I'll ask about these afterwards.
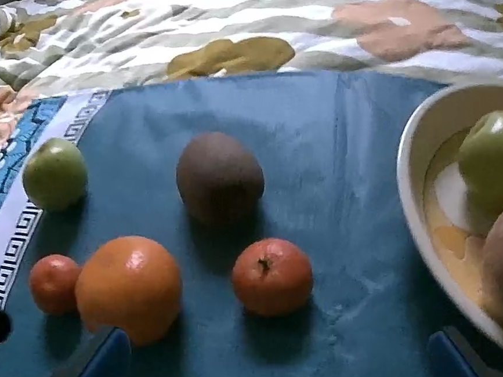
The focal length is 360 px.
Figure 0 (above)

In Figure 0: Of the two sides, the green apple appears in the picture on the right.
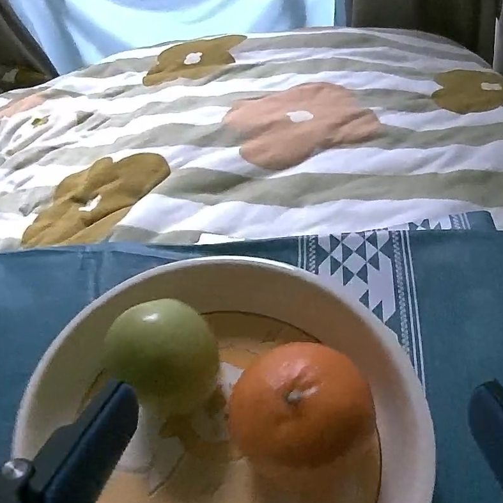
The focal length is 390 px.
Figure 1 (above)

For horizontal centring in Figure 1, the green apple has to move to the right.
